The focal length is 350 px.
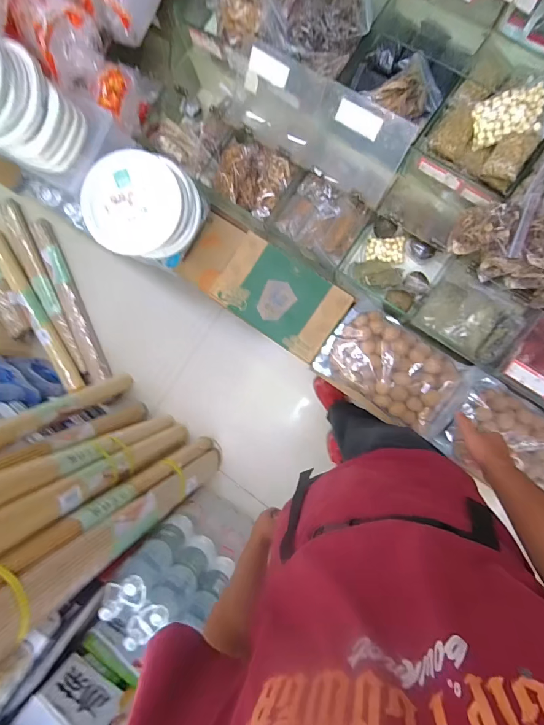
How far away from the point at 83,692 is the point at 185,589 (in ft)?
1.406

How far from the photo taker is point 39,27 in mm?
634

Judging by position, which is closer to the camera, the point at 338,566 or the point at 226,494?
the point at 338,566

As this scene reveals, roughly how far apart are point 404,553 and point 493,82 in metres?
0.879

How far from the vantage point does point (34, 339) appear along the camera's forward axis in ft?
5.496

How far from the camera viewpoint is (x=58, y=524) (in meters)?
0.822

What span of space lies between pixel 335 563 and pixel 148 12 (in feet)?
3.435

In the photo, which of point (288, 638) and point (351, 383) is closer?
point (288, 638)

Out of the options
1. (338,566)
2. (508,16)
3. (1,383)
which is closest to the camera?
(338,566)

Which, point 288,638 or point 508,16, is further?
point 508,16

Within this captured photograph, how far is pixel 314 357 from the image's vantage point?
836mm

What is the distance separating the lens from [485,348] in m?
0.746

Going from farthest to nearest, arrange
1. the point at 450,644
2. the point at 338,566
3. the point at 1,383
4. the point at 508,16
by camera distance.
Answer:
the point at 1,383, the point at 508,16, the point at 338,566, the point at 450,644

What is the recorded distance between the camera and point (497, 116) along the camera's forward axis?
0.647 meters

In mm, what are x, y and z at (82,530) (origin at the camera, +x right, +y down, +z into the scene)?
(-457, 405, 833)

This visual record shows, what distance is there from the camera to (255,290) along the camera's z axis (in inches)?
33.62

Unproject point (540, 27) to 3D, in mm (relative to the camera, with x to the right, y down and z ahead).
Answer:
(476, -593, 620)

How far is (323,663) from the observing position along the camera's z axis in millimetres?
245

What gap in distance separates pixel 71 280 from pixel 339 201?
1407 mm

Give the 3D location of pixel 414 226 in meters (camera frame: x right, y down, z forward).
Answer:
(0.334, -0.318, 0.816)

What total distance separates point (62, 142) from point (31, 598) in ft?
2.992

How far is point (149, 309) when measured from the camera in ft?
5.718

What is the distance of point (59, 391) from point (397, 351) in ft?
5.082
